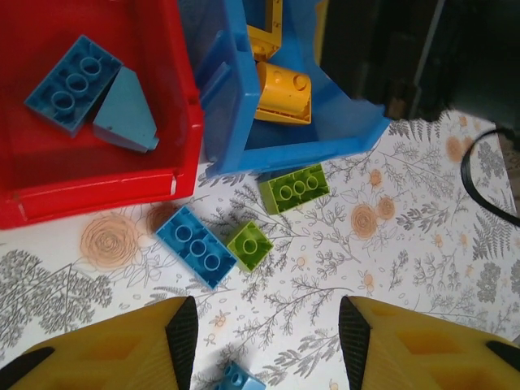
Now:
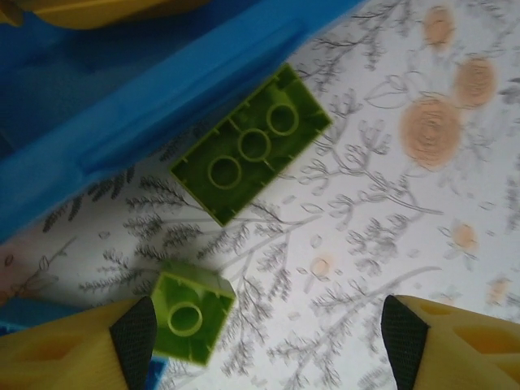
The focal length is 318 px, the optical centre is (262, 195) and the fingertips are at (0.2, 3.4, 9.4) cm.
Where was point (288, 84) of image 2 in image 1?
[316, 171]
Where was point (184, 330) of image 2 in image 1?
[248, 251]
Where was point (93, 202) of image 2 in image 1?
[222, 184]
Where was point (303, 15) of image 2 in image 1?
[338, 149]
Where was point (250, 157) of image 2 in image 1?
[296, 191]
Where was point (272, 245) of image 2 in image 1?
[284, 240]
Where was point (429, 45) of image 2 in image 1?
[370, 183]
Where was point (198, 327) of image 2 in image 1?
[254, 252]
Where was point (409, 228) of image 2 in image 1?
[344, 262]
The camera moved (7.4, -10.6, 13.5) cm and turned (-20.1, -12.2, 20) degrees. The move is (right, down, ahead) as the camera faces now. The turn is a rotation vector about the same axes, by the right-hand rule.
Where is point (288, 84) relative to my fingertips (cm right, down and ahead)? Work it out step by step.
In image 1: (316, 171)
Lens distortion: small
With the camera's turn undone = (316, 171) rotated by (20.1, 12.2, -20) degrees = (363, 13)
Parallax in x = 363 - 288 = 75 px
Pixels from centre = 363 - 262 = 101 px
Depth = (focal length * move right - pixels from centre * move ahead) / parallax = (318 * 7.4 - 101 * 13.5) / 75 = (2353.2 - 1363.5) / 75 = 989.7 / 75 = 13.2 cm
Right of the camera = (x - centre x) * depth / focal length = (288 - 262) * 13.2 / 318 = 1.1 cm
Down from the camera = (y - centre y) * depth / focal length = (84 - 195) * 13.2 / 318 = -4.6 cm
From the fingertips = (right, down, depth) - fingertips = (1.1, -4.6, 13.2) - (0.2, 3.4, 9.4) = (0.9, -8.0, 3.8) cm
Would closing now pinch that exact spot? no
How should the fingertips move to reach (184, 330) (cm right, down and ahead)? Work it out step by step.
In image 1: (248, 251)
Lens distortion: small
With the camera's turn undone = (248, 251) rotated by (20.1, 12.2, -20) degrees = (316, 129)
Parallax in y = 129 - 330 = -201 px
Pixels from centre = 129 - 195 = -66 px
Depth = (focal length * move down - pixels from centre * move ahead) / parallax = (318 * (-10.6) - (-66) * 13.5) / (-201) = (-3370.8 - (-891)) / (-201) = -2479.8 / (-201) = 12.3 cm
Right of the camera = (x - centre x) * depth / focal length = (184 - 262) * 12.3 / 318 = -3.0 cm
Down from the camera = (y - centre y) * depth / focal length = (330 - 195) * 12.3 / 318 = 5.2 cm
From the fingertips = (right, down, depth) - fingertips = (-3.0, 5.2, 12.3) - (0.2, 3.4, 9.4) = (-3.2, 1.8, 2.9) cm
Would closing now pinch that exact spot? no
